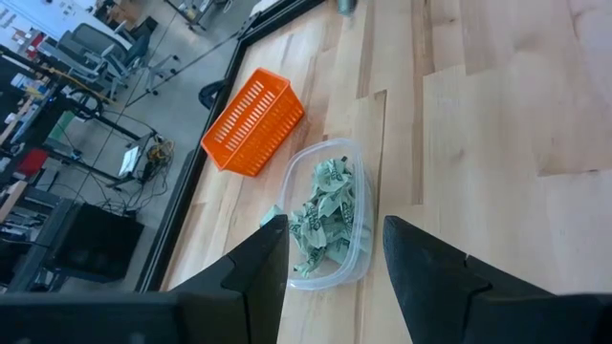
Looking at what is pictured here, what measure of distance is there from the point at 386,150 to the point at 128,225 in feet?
9.68

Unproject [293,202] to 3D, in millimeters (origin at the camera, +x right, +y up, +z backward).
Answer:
(-19, -32, -380)

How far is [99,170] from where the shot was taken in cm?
346.0

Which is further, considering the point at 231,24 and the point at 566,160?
the point at 231,24

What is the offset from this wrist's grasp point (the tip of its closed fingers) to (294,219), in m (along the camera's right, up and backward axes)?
(-0.025, -0.024, -0.196)

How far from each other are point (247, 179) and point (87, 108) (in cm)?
343.1

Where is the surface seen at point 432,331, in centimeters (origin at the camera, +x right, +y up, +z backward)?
(2.9, -3.7, -7.3)

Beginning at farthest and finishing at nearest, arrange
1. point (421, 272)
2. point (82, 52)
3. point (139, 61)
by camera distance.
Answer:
point (139, 61) > point (82, 52) > point (421, 272)

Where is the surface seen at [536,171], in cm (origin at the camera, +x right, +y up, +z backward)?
(17.2, 0.3, -23.2)

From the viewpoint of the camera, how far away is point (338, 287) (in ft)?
0.95

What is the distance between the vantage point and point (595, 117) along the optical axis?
22.5cm

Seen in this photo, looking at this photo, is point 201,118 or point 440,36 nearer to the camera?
point 440,36

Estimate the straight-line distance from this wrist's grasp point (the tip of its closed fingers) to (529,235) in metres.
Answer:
0.18

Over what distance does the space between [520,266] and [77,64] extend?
4424 mm

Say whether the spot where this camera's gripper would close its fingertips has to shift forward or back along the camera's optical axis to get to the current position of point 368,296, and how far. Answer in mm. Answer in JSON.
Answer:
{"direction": "forward", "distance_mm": 158}

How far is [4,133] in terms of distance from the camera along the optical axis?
7.799 feet

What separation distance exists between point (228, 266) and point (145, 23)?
5305mm

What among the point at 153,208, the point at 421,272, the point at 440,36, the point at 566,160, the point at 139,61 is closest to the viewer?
the point at 421,272

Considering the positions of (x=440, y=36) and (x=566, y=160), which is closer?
(x=566, y=160)

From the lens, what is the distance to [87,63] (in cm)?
364.2

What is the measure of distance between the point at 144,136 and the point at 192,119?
782 mm

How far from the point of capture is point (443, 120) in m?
0.30

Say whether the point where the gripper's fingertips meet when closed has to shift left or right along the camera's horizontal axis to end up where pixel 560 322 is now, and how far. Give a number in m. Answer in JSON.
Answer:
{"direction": "right", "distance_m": 0.023}

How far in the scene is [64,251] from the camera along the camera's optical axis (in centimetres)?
229.4

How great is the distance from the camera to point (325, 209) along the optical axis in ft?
0.93

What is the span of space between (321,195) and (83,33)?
4.60 metres

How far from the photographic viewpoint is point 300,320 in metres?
0.30
